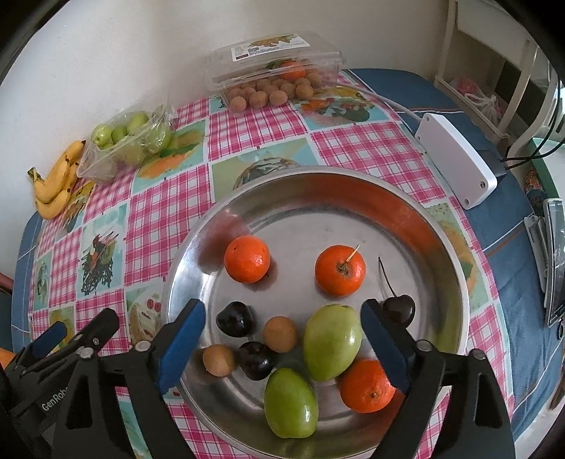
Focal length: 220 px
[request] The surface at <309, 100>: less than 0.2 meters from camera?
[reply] No.
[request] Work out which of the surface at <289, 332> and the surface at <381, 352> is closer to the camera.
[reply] The surface at <381, 352>.
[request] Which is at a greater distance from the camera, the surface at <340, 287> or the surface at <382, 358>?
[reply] The surface at <340, 287>.
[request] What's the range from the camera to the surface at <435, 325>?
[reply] 0.130 meters.
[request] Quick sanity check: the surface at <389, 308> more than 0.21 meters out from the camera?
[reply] No.
